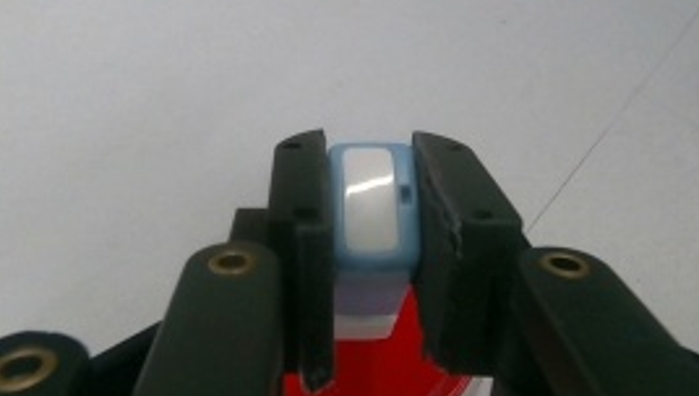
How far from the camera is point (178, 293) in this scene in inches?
2.80

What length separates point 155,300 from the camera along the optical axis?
0.528 ft

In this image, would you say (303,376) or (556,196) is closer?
(303,376)

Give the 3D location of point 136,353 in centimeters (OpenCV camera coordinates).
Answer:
(-2.9, 2.1, 7.5)

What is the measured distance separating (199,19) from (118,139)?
0.212 feet

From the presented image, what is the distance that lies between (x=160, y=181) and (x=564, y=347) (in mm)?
149

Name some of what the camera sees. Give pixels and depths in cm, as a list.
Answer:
- red ink dish [389,386]: 14.3 cm

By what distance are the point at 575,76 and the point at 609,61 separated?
20 millimetres

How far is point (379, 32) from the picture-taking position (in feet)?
0.765

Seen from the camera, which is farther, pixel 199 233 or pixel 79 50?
pixel 79 50

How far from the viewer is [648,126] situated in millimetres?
222

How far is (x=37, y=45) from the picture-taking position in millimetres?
209

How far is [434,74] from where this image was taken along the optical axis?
224 millimetres

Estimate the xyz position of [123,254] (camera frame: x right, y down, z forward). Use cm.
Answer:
(-6.9, 1.7, 16.8)

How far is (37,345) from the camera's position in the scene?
62mm

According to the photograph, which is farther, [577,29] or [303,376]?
[577,29]

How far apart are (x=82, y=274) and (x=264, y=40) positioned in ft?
0.373

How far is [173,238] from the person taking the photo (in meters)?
0.173
